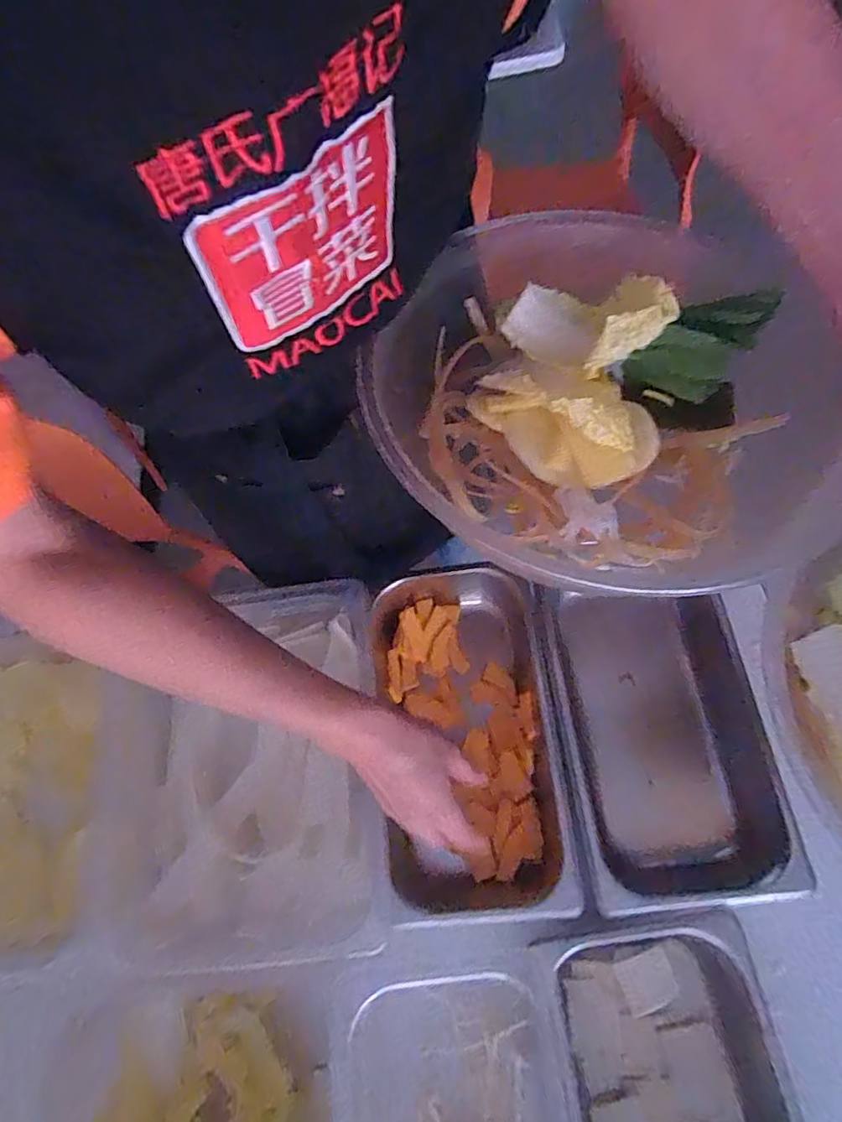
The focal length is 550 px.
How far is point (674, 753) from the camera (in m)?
0.493
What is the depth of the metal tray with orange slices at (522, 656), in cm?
55.2
